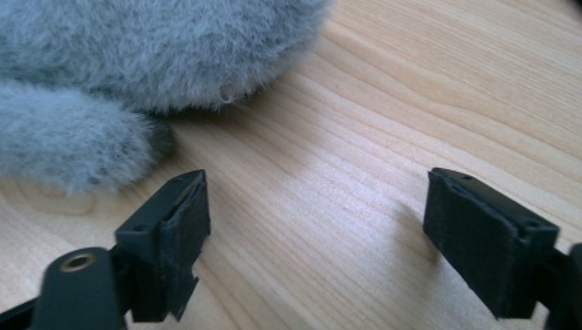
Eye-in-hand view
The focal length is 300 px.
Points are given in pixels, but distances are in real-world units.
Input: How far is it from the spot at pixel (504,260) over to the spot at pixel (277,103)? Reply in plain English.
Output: As the crow flies, the spot at pixel (504,260) to the spot at pixel (277,103) is 0.097 metres.
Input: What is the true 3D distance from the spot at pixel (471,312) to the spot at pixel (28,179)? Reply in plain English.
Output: The spot at pixel (28,179) lies at a distance from the spot at pixel (471,312) of about 0.163 metres.
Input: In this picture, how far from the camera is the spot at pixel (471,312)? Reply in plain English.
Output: From the lens, the spot at pixel (471,312) is about 0.093 metres away.
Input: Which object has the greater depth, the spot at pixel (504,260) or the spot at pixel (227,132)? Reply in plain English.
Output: Comparing how far the spot at pixel (504,260) and the spot at pixel (227,132) are from the camera, the farther is the spot at pixel (227,132).
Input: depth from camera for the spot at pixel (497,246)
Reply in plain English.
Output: The estimated depth of the spot at pixel (497,246) from the camera is 0.063 metres.
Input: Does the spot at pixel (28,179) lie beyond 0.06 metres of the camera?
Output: Yes
